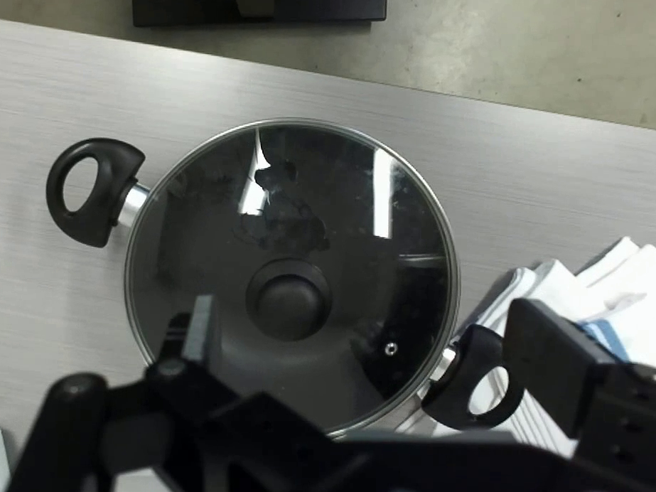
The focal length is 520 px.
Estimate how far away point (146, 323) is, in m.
0.394
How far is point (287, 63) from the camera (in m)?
1.337
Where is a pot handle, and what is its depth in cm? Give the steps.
Pixel: (87, 222)
Edges: (66, 233), (110, 139)
Size in pixels = sqrt((110 - 66)^2 + (233 - 139)^2) = 104 px
Physical size: about 7.7 cm
Distance from the camera = focal length * physical size / size in pixels = 520 * 7.7 / 104 = 38.5 cm
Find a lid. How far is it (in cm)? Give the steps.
Pixel: (292, 225)
Edges: (146, 202), (452, 326)
Size in pixels = sqrt((452 - 146)^2 + (326 - 202)^2) = 330 px
Physical size: about 24.2 cm
Distance from the camera = focal length * physical size / size in pixels = 520 * 24.2 / 330 = 38.1 cm
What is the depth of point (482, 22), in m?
1.287
